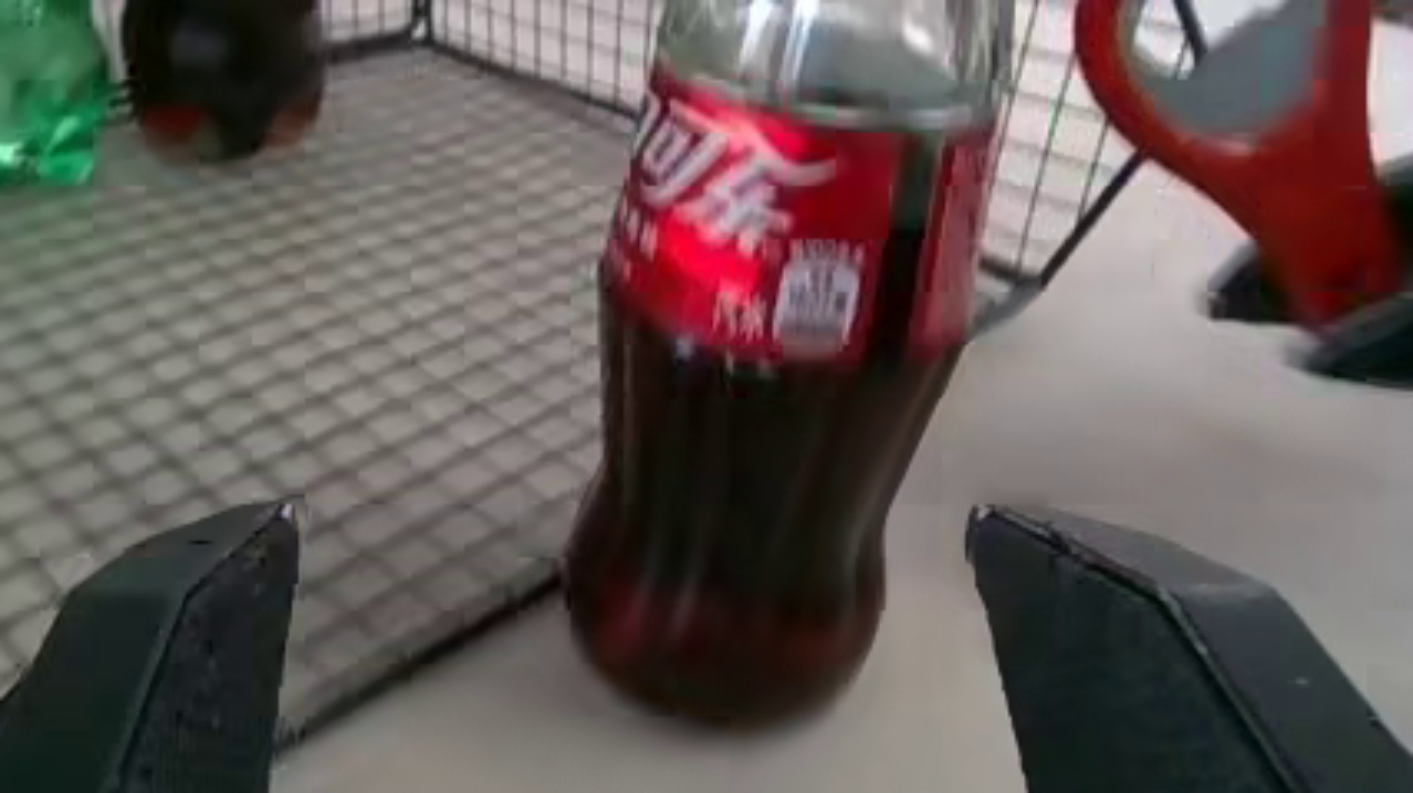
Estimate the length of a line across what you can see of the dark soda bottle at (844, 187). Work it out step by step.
Physical size ≈ 5.0 cm
Endpoints: (635, 155), (982, 208)
Apparent size = √((982 − 635)² + (208 − 155)²) = 351 px
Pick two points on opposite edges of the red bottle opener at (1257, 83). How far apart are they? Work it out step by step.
Physical size ≈ 4.5 cm
Endpoints: (1099, 100), (1369, 72)
Apparent size = √((1369 − 1099)² + (100 − 72)²) = 271 px
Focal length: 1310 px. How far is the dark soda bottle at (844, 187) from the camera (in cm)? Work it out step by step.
Distance = focal length × physical size / apparent size = 1310 × 5.0 / 351 = 18.7 cm
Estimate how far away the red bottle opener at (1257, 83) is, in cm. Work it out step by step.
Distance = focal length × physical size / apparent size = 1310 × 4.5 / 271 = 21.8 cm
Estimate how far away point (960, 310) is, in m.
0.193
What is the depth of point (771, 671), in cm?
22.2
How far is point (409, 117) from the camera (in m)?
0.449
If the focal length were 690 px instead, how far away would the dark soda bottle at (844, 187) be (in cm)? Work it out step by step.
Distance = focal length × physical size / apparent size = 690 × 5.0 / 351 = 9.8 cm
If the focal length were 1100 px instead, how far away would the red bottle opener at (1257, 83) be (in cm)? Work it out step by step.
Distance = focal length × physical size / apparent size = 1100 × 4.5 / 271 = 18.3 cm
